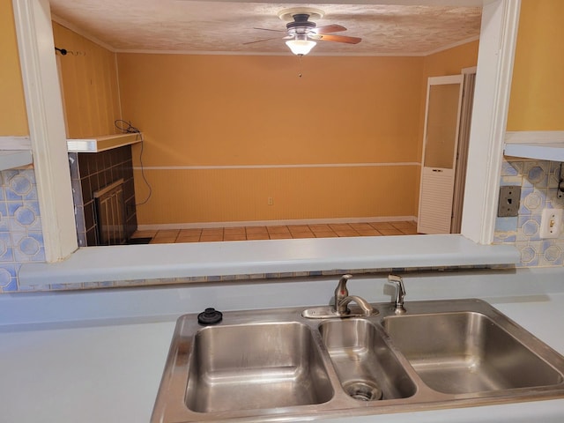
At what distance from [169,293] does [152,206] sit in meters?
4.51

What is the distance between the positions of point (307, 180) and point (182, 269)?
4.57 meters

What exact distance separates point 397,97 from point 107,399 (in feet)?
18.3

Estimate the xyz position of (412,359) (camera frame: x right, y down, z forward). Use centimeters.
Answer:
(43, 49, 132)

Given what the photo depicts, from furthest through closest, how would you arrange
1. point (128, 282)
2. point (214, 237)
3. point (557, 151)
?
point (214, 237)
point (128, 282)
point (557, 151)

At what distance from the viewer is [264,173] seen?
564 centimetres

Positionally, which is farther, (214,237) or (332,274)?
(214,237)

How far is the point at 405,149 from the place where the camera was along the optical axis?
5.82 metres

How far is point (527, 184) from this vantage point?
4.66 ft

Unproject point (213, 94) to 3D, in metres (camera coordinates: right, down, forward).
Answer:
(-0.93, -1.59, 5.42)

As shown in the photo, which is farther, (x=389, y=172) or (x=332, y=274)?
(x=389, y=172)

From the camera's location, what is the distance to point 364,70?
18.2ft

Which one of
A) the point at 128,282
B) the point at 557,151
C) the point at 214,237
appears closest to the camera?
the point at 557,151

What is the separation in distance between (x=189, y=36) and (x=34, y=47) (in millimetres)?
3540

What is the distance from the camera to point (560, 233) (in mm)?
1463

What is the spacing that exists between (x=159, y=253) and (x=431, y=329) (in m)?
0.95

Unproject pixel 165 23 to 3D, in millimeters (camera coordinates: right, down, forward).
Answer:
(-1093, -1761, 3721)

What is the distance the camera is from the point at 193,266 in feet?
4.15

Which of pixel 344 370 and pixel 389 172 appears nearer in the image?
pixel 344 370

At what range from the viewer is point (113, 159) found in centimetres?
450

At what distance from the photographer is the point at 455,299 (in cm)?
141

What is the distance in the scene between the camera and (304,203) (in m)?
5.79

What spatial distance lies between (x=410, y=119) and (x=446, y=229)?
1803mm
